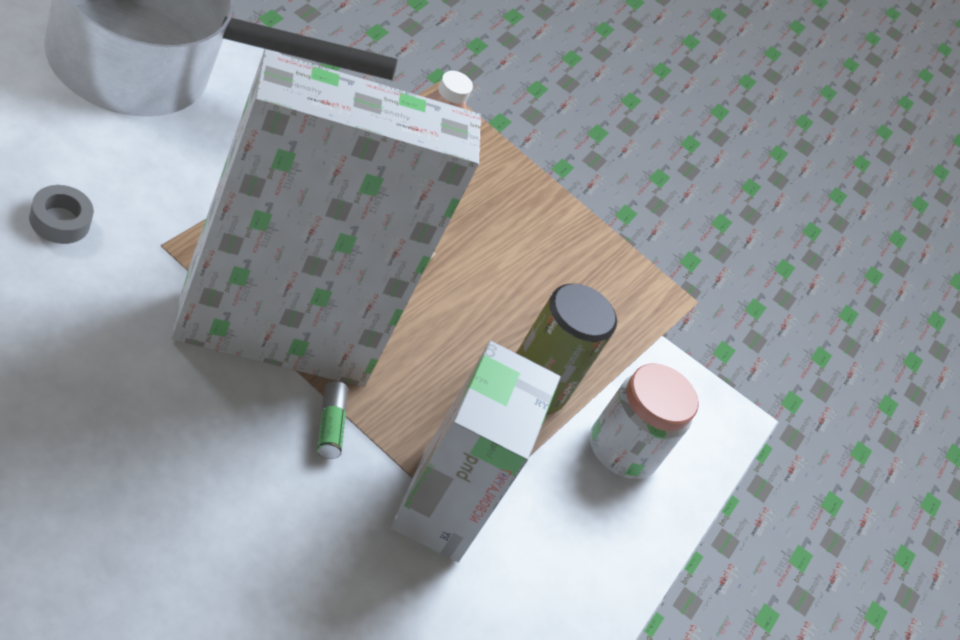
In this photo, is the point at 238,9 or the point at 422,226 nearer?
the point at 422,226

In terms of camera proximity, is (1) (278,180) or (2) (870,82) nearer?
(1) (278,180)

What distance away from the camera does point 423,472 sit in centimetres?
128.2

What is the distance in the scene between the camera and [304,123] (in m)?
1.191

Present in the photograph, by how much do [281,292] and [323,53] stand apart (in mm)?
307

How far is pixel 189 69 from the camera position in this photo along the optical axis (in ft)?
4.993

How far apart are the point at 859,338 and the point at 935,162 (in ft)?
2.209

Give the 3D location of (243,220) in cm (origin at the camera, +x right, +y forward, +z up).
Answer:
(-19.0, 127.2, 8.0)

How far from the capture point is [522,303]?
61.77 inches

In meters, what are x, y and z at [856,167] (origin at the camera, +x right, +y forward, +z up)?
(0.813, 3.414, 0.329)

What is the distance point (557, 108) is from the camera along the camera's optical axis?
10.410ft

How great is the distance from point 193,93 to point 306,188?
37.4 centimetres

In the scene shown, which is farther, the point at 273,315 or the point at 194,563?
the point at 273,315

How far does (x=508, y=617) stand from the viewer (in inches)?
52.50

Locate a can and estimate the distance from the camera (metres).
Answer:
[569, 337], 1.400 metres

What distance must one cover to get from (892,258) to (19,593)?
2413 mm

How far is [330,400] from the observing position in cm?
138.3

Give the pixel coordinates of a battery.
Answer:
(332, 420)

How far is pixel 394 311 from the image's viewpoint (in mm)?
1350
